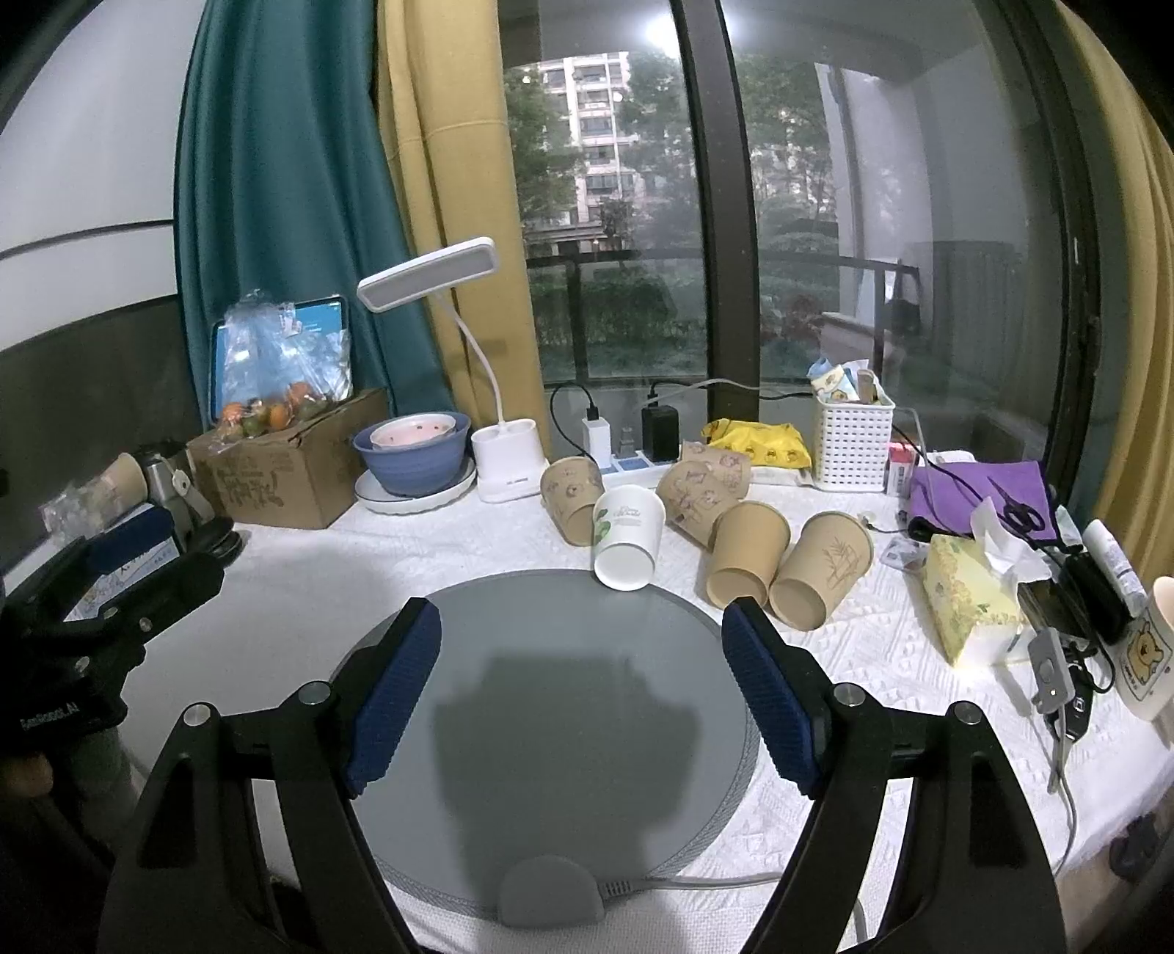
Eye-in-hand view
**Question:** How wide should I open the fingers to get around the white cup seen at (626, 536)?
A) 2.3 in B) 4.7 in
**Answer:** A)

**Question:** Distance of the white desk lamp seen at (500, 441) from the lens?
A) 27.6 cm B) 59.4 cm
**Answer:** B)

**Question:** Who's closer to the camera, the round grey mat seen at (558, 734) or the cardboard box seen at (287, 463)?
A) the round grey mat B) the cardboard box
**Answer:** A)

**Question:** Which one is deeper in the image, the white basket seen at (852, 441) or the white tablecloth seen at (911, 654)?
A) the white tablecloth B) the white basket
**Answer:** B)

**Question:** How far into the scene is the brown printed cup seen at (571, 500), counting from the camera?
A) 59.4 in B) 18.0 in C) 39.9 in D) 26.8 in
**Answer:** B)

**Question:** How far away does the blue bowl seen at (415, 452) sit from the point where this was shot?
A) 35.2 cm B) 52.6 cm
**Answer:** B)

